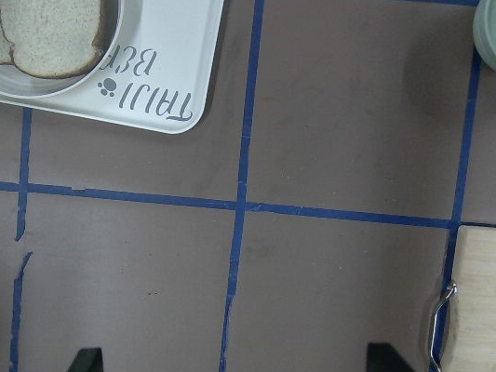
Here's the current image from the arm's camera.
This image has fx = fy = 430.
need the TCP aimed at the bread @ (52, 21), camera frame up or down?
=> Move up in the image.
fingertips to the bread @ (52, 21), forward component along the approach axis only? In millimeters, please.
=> 313 millimetres.
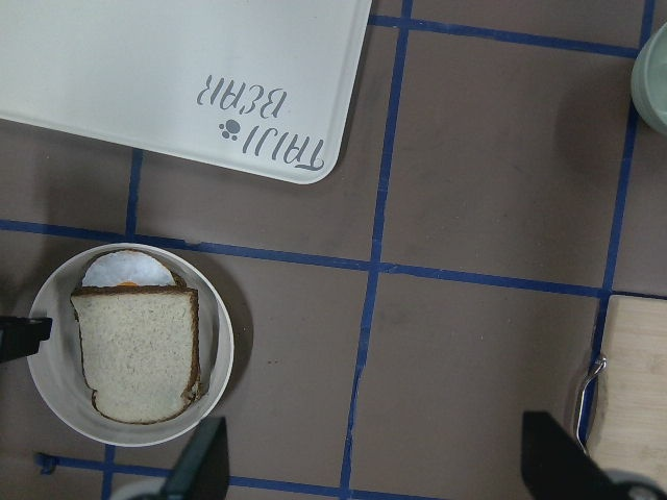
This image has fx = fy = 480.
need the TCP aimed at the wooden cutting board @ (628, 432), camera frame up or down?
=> Move down in the image.
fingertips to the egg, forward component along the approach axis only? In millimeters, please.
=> 306 millimetres.
